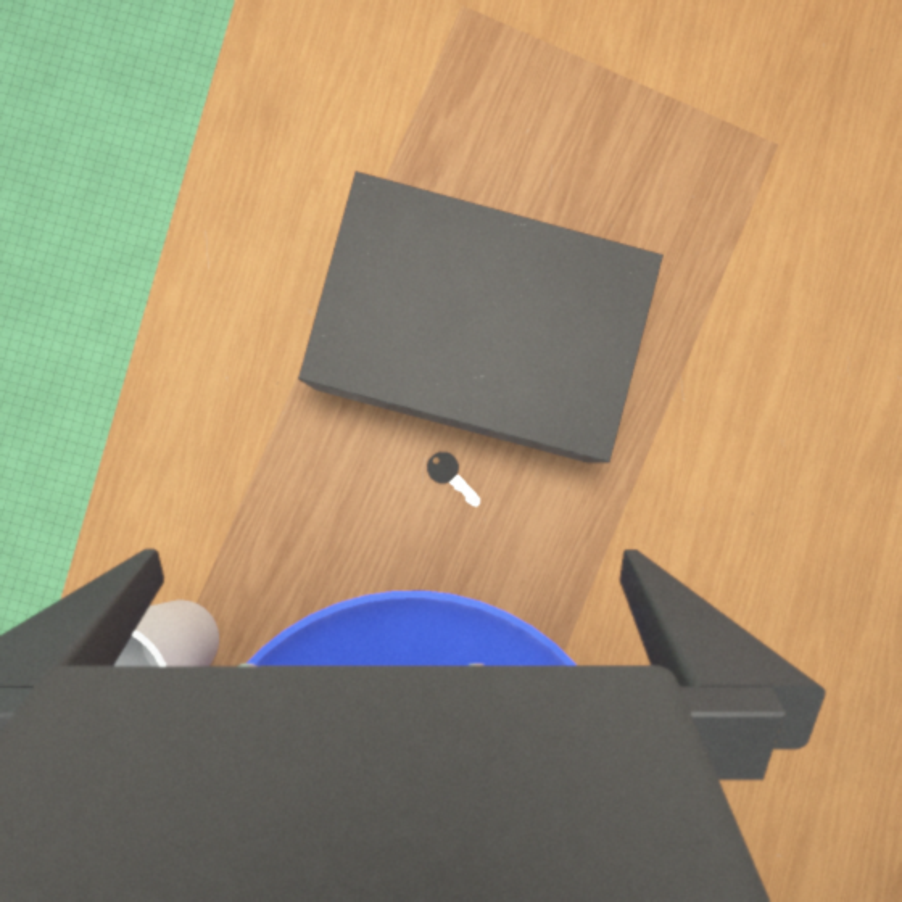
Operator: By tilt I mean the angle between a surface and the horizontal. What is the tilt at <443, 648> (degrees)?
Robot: 36 degrees
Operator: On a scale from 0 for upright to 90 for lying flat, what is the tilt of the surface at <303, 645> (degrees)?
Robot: 37 degrees
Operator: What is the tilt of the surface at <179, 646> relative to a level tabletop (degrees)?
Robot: 84 degrees
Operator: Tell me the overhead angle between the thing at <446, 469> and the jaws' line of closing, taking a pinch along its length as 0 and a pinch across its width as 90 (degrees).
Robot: 38 degrees
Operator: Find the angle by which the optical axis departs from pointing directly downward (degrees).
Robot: 2 degrees
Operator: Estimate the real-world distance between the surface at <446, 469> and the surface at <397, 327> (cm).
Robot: 10 cm
